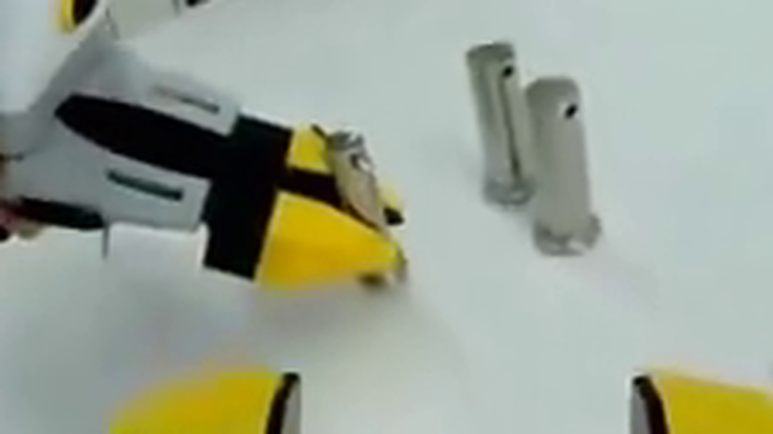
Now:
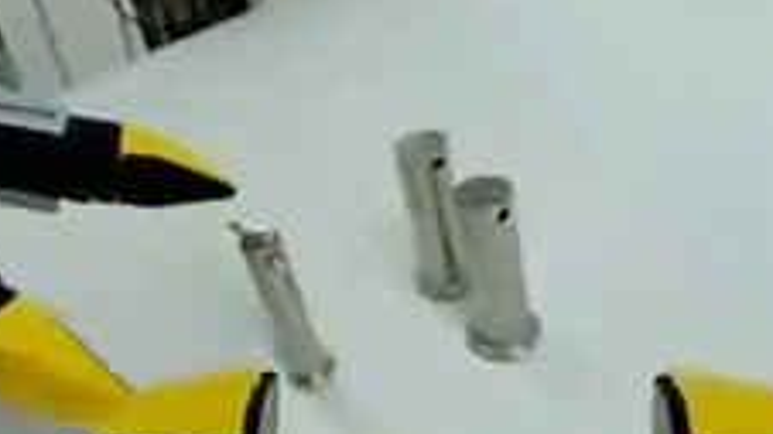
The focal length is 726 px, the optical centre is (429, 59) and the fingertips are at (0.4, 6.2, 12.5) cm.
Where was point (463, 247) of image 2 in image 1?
[530, 151]
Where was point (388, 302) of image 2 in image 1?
[459, 203]
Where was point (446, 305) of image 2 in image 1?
[511, 209]
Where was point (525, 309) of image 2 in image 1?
[586, 209]
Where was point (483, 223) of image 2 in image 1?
[552, 120]
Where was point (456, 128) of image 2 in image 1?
[517, 43]
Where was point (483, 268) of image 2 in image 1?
[550, 166]
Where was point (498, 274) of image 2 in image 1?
[564, 171]
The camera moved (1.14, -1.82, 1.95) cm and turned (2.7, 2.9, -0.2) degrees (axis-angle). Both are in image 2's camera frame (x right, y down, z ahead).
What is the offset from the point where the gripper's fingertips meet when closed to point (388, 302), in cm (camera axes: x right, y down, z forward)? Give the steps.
Same point in image 1: (459, 203)
Lens distortion: too large to triangulate
Depth ≈ 27.2 cm
Right of the camera ≈ -1.6 cm
Down from the camera ≈ 9.5 cm
From the fingertips = (right, down, depth) − fingertips = (-1.6, 9.5, 27.2) − (0.4, 6.2, 12.5) = (-2.0, 3.3, 14.7) cm
Between the fingers? no
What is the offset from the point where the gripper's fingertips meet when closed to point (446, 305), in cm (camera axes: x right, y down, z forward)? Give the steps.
Same point in image 1: (511, 209)
Lens distortion: too large to triangulate
Depth ≈ 26.5 cm
Right of the camera ≈ 0.6 cm
Down from the camera ≈ 9.4 cm
From the fingertips = (right, down, depth) − fingertips = (0.6, 9.4, 26.5) − (0.4, 6.2, 12.5) = (0.2, 3.2, 14.0) cm
Between the fingers? no
